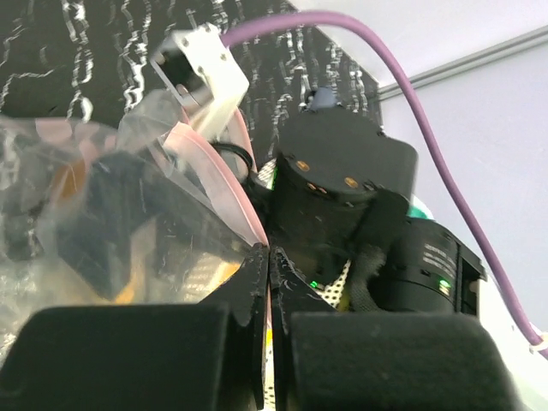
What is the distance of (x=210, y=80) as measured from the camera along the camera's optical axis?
0.565ft

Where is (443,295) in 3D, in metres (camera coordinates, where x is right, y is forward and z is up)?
(0.089, 0.175, -0.046)

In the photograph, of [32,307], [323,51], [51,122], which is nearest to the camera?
[32,307]

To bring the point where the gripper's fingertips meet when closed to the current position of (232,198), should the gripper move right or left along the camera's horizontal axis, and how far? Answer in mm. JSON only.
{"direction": "left", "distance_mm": 18}

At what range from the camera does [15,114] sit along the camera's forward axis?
0.277 metres

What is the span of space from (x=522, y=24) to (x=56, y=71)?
2.947 ft

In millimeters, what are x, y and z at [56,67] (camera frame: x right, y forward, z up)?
(-203, 306, 131)

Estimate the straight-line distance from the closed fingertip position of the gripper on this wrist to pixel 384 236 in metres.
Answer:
0.057

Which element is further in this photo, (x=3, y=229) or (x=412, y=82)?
(x=412, y=82)

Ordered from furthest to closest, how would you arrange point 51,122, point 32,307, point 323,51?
1. point 323,51
2. point 51,122
3. point 32,307

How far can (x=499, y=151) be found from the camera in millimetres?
784

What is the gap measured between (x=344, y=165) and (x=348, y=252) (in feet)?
0.177

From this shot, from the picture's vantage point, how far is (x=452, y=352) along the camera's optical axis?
0.031m

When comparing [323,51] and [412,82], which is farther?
[412,82]

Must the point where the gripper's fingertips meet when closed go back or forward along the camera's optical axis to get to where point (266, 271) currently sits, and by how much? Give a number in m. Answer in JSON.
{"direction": "back", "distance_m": 0.038}

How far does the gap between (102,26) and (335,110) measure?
12.27 inches

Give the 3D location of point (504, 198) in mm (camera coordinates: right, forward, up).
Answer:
(534, 769, 24)

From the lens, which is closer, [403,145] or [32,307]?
[403,145]

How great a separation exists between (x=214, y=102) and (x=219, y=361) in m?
0.161

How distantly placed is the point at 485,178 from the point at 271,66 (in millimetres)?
588

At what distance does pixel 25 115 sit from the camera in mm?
283

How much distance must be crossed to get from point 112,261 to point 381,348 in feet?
0.707

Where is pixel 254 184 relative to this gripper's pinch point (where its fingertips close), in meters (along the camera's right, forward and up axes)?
(-0.009, 0.030, 0.032)

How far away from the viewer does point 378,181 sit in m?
0.140

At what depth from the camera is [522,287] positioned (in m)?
0.732

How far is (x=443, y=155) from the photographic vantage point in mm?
863

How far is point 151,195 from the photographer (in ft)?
0.632
